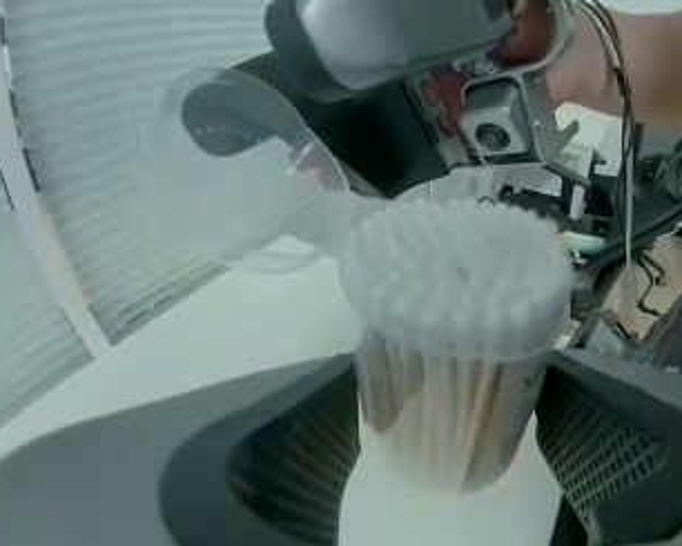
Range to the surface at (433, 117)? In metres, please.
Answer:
It's about 0.141 metres away.
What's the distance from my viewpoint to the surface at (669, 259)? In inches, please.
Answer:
Somewhere near 55.8 inches.
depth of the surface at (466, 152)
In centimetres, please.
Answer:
Somewhere near 15.3 centimetres.
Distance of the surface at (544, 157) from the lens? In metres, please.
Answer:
That's 0.128 metres.
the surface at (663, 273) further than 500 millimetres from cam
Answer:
yes
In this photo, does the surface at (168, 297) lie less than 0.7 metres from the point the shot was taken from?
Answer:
yes
